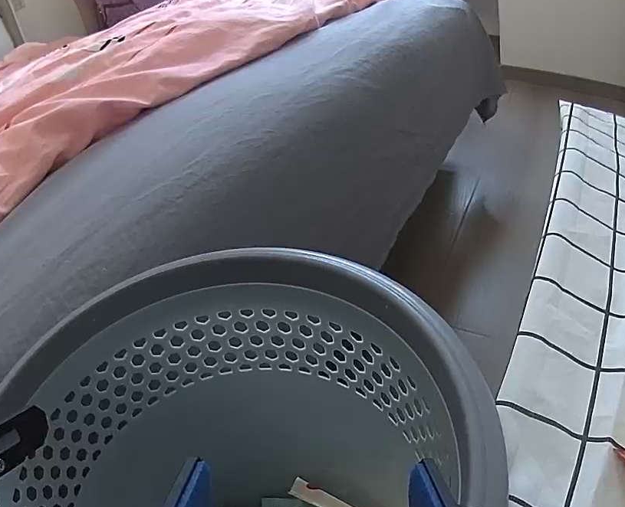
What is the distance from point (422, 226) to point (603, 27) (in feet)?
4.07

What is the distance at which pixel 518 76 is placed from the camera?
5.707 ft

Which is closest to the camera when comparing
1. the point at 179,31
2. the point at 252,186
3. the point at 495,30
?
the point at 252,186

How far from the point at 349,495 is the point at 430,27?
0.74 m

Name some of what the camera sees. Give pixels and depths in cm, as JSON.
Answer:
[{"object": "red-and-white wrapper", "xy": [337, 504], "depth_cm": 35.3}]

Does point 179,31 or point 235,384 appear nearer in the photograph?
point 235,384

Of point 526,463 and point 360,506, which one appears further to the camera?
point 360,506

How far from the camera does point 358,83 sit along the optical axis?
1.787 ft

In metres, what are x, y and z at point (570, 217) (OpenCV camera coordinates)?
(0.158, -0.029, 0.261)

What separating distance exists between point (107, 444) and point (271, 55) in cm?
47.9

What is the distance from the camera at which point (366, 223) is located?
1.899 feet

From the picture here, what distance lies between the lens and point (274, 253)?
0.854ft

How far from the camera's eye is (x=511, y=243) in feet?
3.27

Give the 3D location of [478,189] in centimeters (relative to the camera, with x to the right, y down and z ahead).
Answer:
(42.7, -17.9, 117.5)

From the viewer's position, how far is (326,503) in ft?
1.17

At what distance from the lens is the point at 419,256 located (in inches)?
39.58

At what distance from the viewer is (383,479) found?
29.1cm

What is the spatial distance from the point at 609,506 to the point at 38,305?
33.3cm
